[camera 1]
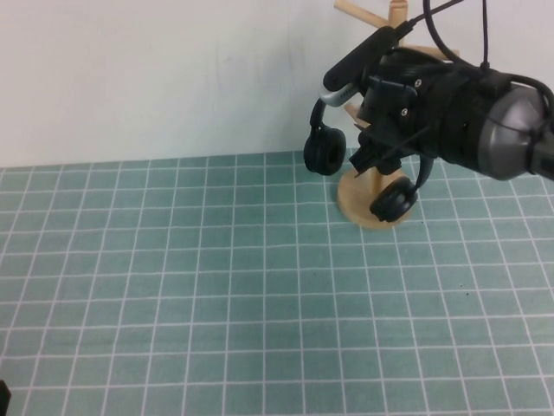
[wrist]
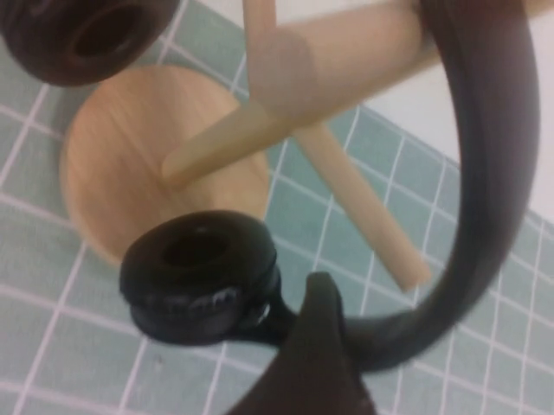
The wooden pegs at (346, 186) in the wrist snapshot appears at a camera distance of 18 cm.
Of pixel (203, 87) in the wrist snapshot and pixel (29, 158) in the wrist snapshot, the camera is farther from pixel (203, 87) in the wrist snapshot.
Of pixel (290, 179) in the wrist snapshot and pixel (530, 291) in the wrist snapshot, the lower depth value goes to pixel (290, 179) in the wrist snapshot.
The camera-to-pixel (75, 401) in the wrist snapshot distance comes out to 27 cm.
